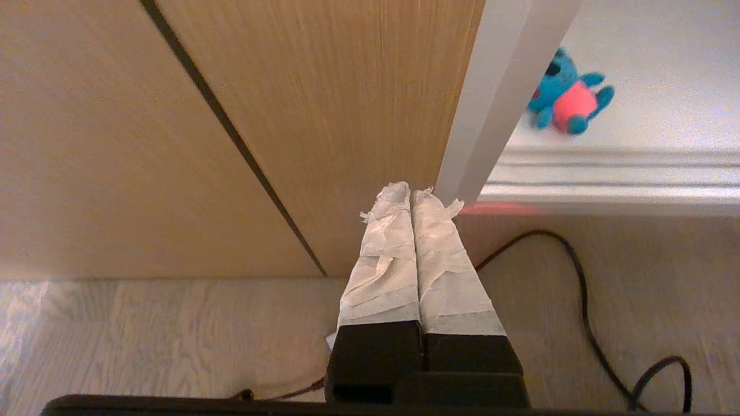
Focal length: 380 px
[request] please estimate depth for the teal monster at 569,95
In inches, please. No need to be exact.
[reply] Looks like 26 in.
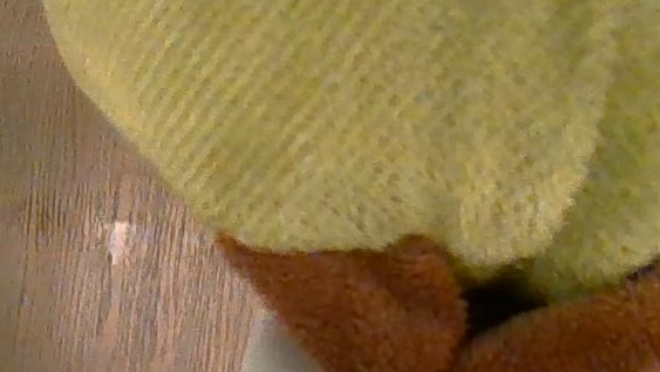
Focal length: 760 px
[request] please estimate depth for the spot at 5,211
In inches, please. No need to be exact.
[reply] Looks like 22 in.
